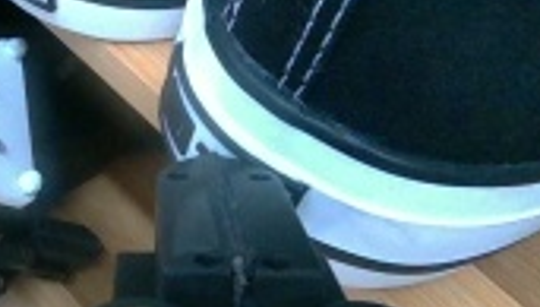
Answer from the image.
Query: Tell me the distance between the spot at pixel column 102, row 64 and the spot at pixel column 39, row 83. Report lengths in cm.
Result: about 8.5 cm
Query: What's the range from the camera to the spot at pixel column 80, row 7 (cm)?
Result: about 13.1 cm
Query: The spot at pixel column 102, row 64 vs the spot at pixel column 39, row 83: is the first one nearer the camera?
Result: yes
